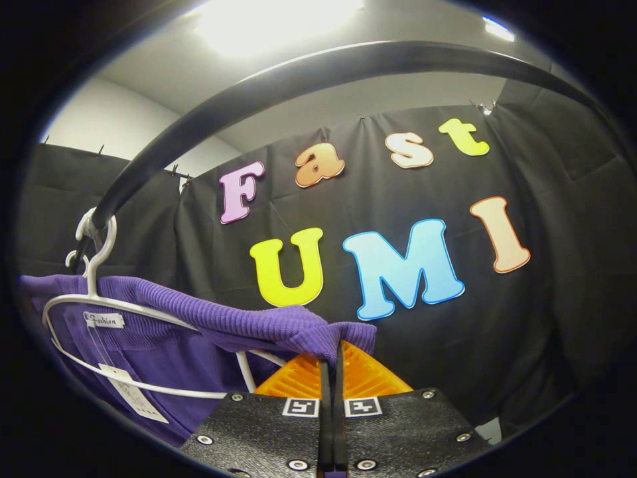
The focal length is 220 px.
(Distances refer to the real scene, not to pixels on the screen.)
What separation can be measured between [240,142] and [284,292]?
2.251 meters

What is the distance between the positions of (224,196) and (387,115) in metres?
0.935

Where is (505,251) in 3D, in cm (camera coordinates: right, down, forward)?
(59.4, 4.2, 47.9)

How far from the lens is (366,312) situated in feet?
1.965

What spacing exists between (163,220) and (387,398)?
4.451 feet

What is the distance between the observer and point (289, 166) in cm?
91.6

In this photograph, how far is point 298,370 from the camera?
0.319ft

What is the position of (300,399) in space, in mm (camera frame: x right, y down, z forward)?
(-9, 76, 64)

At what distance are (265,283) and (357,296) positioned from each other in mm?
348

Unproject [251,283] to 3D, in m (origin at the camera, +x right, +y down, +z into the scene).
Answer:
(-0.261, 0.196, 0.782)

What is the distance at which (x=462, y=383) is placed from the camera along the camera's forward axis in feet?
1.301

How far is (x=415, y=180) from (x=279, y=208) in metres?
0.545

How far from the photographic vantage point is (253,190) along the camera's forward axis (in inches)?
37.06

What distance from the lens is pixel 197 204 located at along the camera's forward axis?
3.489 ft

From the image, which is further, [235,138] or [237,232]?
[235,138]

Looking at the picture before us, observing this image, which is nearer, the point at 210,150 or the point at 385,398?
the point at 385,398

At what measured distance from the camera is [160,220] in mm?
999

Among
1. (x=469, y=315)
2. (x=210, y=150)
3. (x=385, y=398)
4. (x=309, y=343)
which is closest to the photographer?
(x=385, y=398)

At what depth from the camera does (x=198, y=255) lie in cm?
95.9

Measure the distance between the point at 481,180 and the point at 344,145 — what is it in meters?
0.593

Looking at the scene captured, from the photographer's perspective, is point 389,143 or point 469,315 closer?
point 469,315

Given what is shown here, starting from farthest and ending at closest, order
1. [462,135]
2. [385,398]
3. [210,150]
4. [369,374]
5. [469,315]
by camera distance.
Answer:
[210,150]
[462,135]
[469,315]
[369,374]
[385,398]

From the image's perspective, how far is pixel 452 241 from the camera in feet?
1.865
